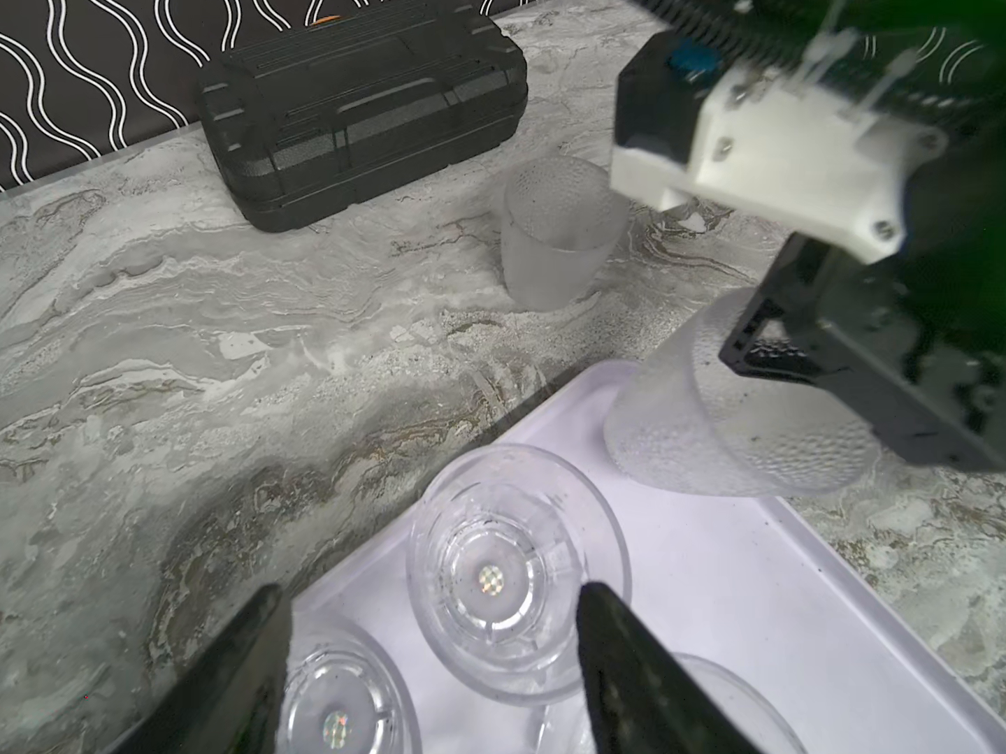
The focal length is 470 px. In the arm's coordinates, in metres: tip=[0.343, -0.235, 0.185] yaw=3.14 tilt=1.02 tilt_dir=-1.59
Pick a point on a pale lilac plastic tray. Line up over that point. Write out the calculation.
Pale lilac plastic tray: pixel (746, 595)
Going straight down, the gripper lands at: (430, 635)
Offset right in the picture ≈ 0.168 m
Offset up in the picture ≈ 0.016 m
Picture right, in the arm's axes = (cos(yaw), sin(yaw)) = (cos(3.14), sin(3.14)) = (-1.000, 0.002)
Picture up, in the arm's axes = (-sin(yaw), cos(yaw)) = (-0.002, -1.000)
Move = offset right · picture right + offset up · picture up = 0.168 · (-1.000, 0.002) + 0.016 · (-0.002, -1.000) = (-0.168, -0.016) m
Target = tip + move = (0.343, -0.235) + (-0.168, -0.016) = (0.175, -0.251) m
Length of the move = √((-0.168)² + (-0.016)²) = 0.169 m
Lined up to begin with (within 0.02 m)? 0.169 ≥ 0.02, so no
